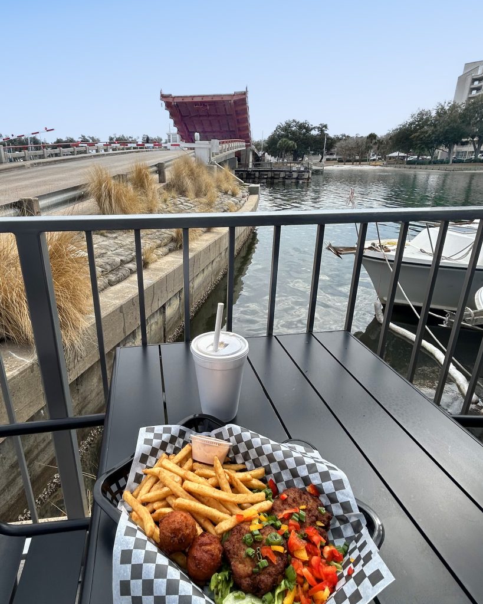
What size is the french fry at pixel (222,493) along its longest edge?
4.1 inches
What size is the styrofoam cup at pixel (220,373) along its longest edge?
5.1 inches
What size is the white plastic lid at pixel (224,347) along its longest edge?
3.2 inches
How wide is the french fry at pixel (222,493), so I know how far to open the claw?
0.4 inches
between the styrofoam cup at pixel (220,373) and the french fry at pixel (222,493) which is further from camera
the styrofoam cup
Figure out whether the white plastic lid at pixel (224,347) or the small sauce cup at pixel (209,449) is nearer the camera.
the small sauce cup
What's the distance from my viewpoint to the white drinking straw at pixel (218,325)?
24.9 inches
